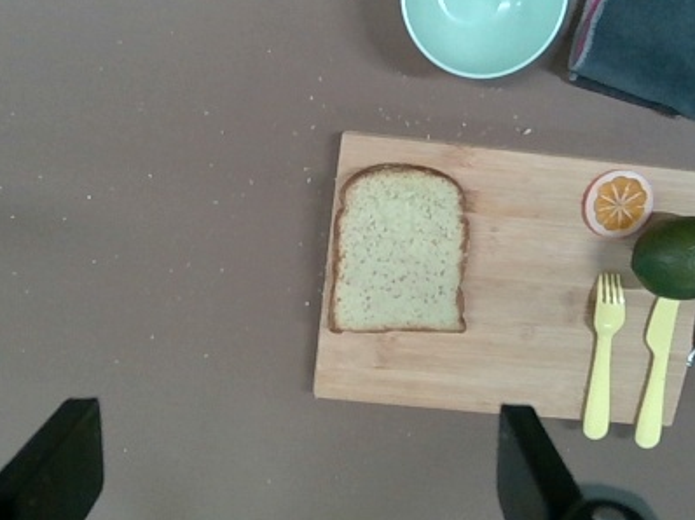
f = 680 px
how far is the avocado at (688, 257) off the gripper centerline, left or right (centimeters)? Answer: right 27.1
How far must the jaws travel forward to reach the level of the bread at (402, 231) (centimeters)? Number only. Answer: 38.1
Would a 70 centimetres advance of the TCP along its approach vector fall short of the avocado at (688, 257)? Answer: No
Work out how far left or right the bread at (402, 231) is from the claw. Give it in centimeters. Answer: right 5.6
